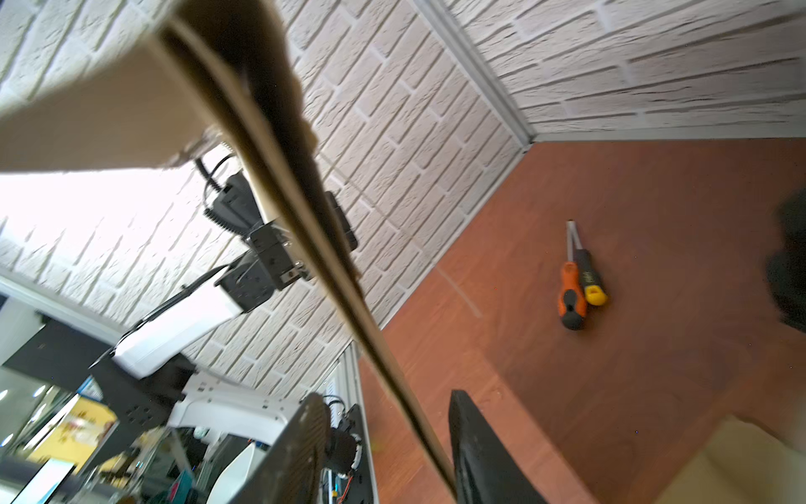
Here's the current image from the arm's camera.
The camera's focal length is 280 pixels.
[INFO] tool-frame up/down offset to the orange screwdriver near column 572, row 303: 13.8cm down
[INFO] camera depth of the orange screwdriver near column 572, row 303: 36.9cm
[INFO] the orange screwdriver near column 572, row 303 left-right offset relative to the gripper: 23.7cm right
